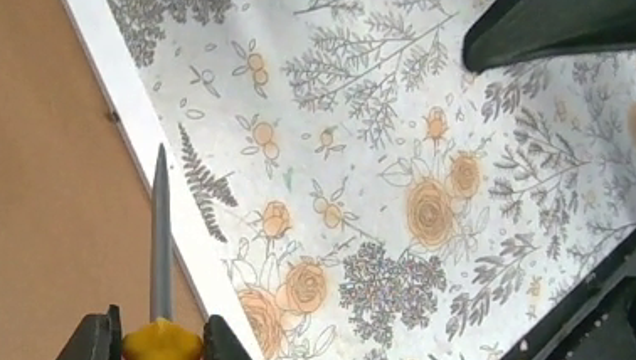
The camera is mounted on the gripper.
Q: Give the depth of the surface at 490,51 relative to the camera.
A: about 24.1 cm
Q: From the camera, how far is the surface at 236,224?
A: about 35.6 cm
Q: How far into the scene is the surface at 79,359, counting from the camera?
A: about 10.6 cm
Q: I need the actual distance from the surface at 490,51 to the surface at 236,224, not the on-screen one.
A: about 16.0 cm
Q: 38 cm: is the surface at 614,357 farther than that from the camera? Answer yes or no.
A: yes
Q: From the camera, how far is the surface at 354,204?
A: about 41.0 cm
